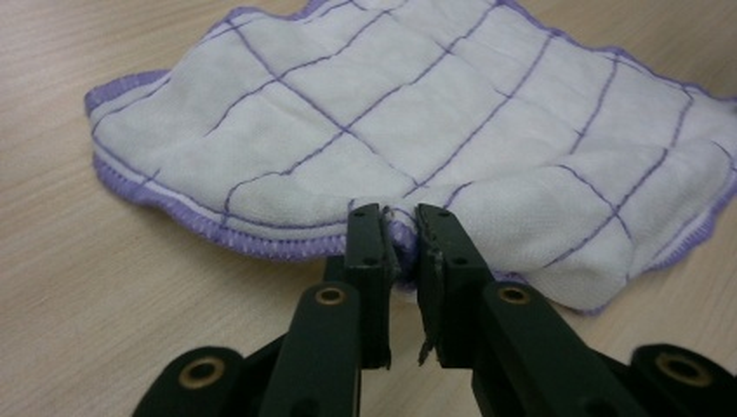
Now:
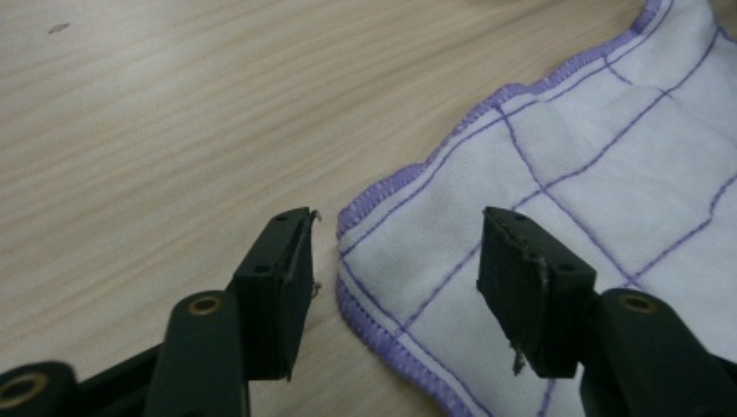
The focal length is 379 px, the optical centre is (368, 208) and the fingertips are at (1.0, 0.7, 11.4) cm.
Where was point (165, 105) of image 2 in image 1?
out of view
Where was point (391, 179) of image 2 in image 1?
[136, 77]
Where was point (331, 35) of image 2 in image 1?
out of view
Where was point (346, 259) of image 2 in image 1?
[95, 134]
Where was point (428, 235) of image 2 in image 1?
[173, 114]
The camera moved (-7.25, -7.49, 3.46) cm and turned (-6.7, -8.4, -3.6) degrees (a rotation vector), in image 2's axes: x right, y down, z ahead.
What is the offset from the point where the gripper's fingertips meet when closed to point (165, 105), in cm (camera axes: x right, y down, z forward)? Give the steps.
In image 1: out of view, so can't triangulate
Depth by eye ≈ 14.9 cm
Right of the camera = (x - centre x) · depth / focal length = (165 - 368) · 14.9 / 379 = -8.0 cm
Down from the camera = (y - centre y) · depth / focal length = (105 - 208) · 14.9 / 379 = -4.0 cm
From the fingertips = (right, down, depth) - fingertips = (-8.0, -4.0, 14.9) - (1.0, 0.7, 11.4) = (-9.0, -4.7, 3.5) cm
Is that point where the fingertips would close? no
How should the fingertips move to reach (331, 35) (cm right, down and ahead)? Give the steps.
In image 1: out of view, so can't triangulate
Depth by eye ≈ 17.4 cm
Right of the camera = (x - centre x) · depth / focal length = (331 - 368) · 17.4 / 379 = -1.7 cm
Down from the camera = (y - centre y) · depth / focal length = (35 - 208) · 17.4 / 379 = -7.9 cm
From the fingertips = (right, down, depth) - fingertips = (-1.7, -7.9, 17.4) - (1.0, 0.7, 11.4) = (-2.7, -8.6, 6.0) cm
Is that point where the fingertips would close? no
